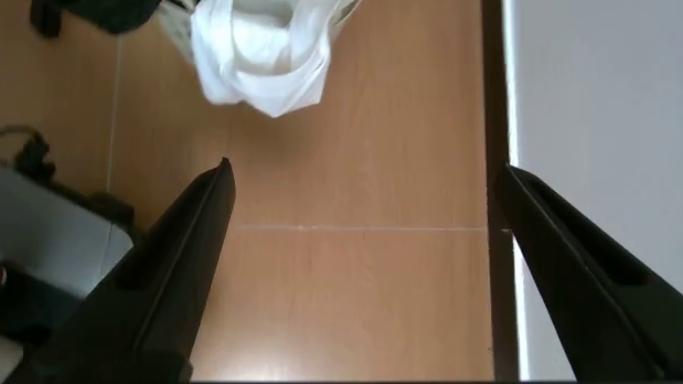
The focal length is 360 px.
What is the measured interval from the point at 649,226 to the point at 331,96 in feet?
1.95

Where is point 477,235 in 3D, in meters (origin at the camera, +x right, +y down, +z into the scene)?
(0.307, 0.098, 0.814)

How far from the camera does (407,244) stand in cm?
78.7

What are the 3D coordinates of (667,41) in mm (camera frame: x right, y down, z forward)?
(418, -194, 460)

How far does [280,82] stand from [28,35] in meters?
0.65

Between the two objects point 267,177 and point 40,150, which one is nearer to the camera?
point 40,150

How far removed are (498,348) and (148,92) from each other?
3.034 ft

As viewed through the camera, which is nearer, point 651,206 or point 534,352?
point 651,206

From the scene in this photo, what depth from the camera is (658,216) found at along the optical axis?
0.47 metres

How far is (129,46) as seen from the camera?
0.74 m

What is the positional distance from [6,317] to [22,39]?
536mm

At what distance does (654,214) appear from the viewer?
47.0 centimetres

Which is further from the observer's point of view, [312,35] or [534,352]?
[534,352]

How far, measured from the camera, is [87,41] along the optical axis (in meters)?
0.72

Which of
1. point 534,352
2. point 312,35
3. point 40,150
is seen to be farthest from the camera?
point 534,352

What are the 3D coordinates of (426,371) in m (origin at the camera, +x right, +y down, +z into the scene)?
(0.179, 0.379, 0.756)

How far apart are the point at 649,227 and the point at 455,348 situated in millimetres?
447

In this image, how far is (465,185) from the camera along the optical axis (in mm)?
822

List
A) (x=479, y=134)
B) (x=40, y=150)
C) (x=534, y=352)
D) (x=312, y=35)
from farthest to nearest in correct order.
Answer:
(x=479, y=134), (x=534, y=352), (x=40, y=150), (x=312, y=35)

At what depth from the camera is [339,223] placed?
0.77 m

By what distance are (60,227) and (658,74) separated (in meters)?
0.86

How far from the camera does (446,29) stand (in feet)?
2.83

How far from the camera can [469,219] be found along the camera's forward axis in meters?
0.81
